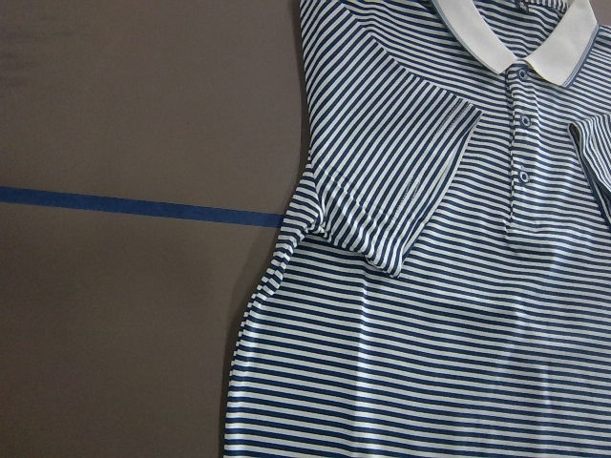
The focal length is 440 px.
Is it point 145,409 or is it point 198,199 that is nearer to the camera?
point 145,409

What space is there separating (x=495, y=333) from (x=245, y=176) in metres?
0.219

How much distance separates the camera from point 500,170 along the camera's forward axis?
36.8cm

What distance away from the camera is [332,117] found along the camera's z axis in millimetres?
335

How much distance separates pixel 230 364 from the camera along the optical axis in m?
0.282

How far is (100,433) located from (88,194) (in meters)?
0.146

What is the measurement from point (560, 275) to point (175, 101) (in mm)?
329

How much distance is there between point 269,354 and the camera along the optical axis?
0.947ft

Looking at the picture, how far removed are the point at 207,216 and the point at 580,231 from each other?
1.009 feet

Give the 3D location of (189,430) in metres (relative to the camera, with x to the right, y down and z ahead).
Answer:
(-0.070, 0.120, 0.268)

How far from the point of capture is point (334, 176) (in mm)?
324

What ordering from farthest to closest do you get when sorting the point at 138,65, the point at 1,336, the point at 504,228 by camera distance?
the point at 504,228 > the point at 138,65 > the point at 1,336

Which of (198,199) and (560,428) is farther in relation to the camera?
(560,428)

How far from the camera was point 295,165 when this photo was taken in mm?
327

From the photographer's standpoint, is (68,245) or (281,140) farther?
(281,140)

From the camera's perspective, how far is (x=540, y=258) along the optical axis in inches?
13.97

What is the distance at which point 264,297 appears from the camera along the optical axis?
0.939ft

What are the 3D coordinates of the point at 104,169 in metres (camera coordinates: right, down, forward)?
(-0.133, -0.041, 0.293)

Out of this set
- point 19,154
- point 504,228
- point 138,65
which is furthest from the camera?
point 504,228

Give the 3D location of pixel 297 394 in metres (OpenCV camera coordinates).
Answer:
(-0.006, 0.106, 0.287)

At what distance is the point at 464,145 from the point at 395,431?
8.93 inches

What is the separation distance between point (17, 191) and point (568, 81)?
1.482 ft

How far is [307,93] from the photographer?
343 millimetres
